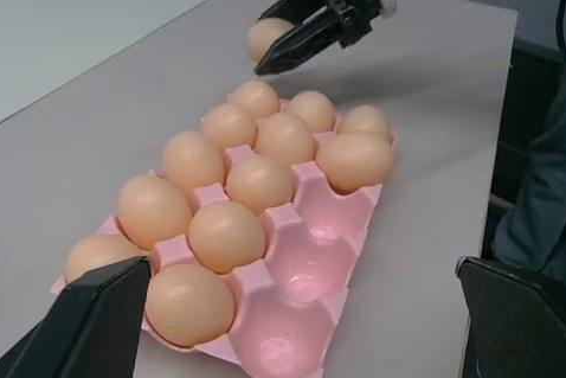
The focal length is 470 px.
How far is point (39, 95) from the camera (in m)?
0.39
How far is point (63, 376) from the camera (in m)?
0.06
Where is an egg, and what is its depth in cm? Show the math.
Pixel: (191, 303)
Edges: (176, 266), (201, 343)
Size in pixels = sqrt((201 - 176)^2 + (343 - 266)^2) = 81 px
True size ≈ 3.7 cm
Distance = focal length * true size / size in pixels = 470 * 3.7 / 81 = 21.5 cm
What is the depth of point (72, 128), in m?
0.36
